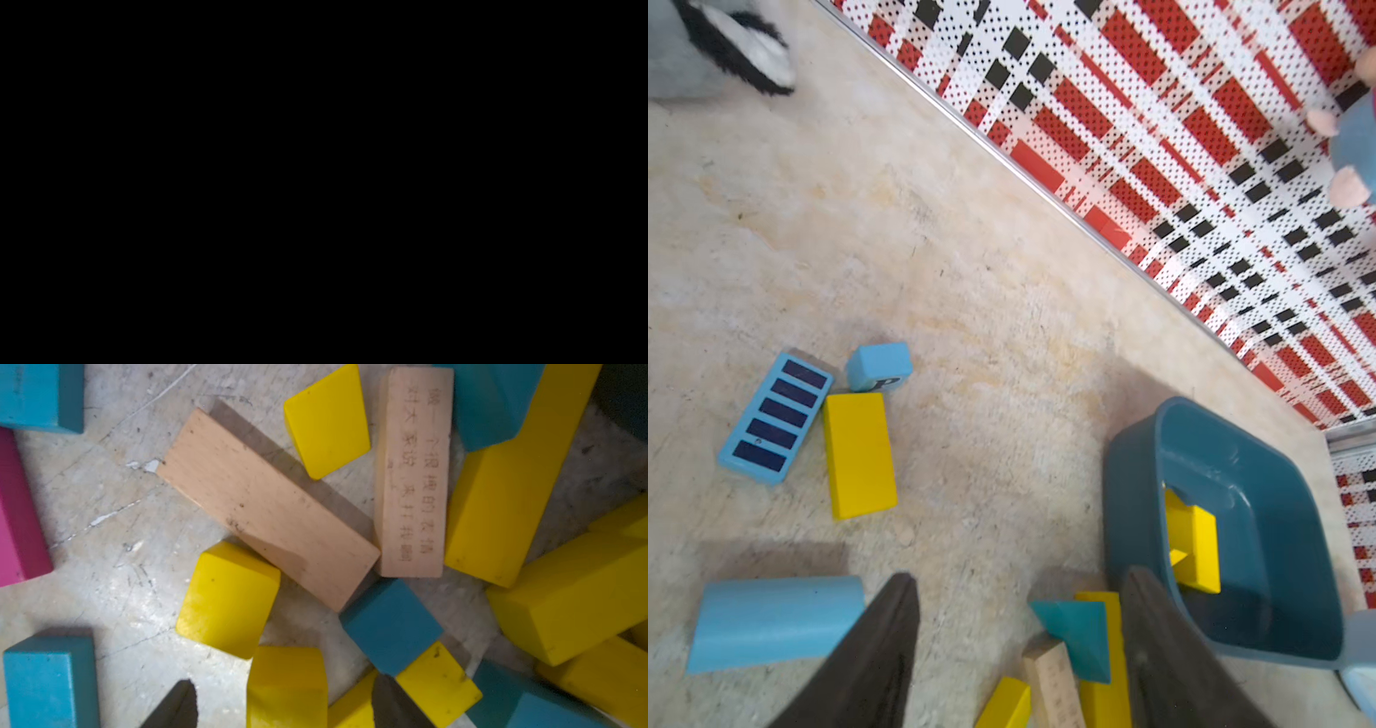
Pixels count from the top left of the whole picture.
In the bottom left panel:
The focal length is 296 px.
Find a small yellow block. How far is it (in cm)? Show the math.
Position in the image: (285, 704)
Edge pixels: (246, 707), (327, 708)
Size in pixels = √((327 - 246)² + (708 - 707)²) = 81 px
Real size ≈ 3.0 cm
Distance from the camera = focal length · real size / size in pixels = 296 · 3.0 / 81 = 11.0 cm
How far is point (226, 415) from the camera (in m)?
0.127
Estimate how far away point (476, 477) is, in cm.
11.4
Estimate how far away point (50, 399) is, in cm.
11.2
